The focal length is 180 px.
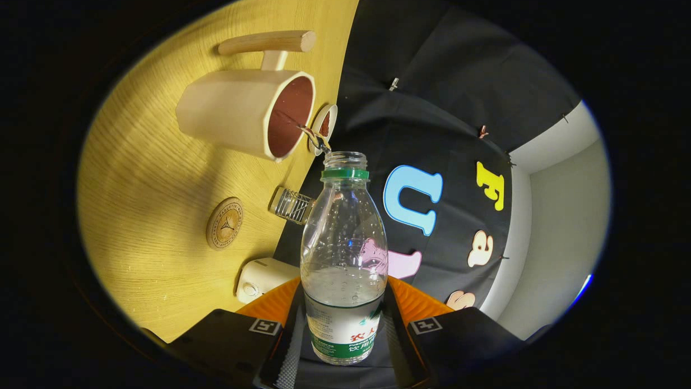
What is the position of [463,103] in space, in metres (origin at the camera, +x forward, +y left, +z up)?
(0.872, -0.768, 0.687)

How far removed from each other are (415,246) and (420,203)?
0.235m

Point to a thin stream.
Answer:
(312, 136)

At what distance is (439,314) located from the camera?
70 mm

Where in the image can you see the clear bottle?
(343, 255)

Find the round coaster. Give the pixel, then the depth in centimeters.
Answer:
(225,223), 24.1 centimeters

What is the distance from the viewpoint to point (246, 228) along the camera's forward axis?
340mm

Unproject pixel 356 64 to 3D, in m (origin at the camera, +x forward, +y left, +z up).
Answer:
(0.824, -0.063, 0.892)

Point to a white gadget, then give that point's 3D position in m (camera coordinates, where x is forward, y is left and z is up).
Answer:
[262,278], at (0.319, 0.174, -0.201)

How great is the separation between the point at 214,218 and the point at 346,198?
215mm

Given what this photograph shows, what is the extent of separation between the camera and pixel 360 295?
0.307 feet

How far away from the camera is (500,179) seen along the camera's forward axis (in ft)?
3.349

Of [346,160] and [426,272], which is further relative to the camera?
[426,272]

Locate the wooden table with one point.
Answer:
[150,188]

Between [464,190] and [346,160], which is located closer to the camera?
[346,160]

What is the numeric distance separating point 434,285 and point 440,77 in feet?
4.319

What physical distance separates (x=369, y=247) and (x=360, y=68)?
1.182 metres

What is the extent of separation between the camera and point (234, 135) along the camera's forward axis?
0.092 meters

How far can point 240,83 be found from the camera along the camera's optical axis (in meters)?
0.079

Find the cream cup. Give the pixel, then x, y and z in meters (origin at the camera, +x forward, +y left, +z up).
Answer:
(245,112), at (0.083, 0.056, 0.054)

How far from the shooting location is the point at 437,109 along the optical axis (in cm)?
98.7

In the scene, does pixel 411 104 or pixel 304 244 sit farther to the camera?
pixel 411 104

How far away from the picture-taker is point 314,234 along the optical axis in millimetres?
104
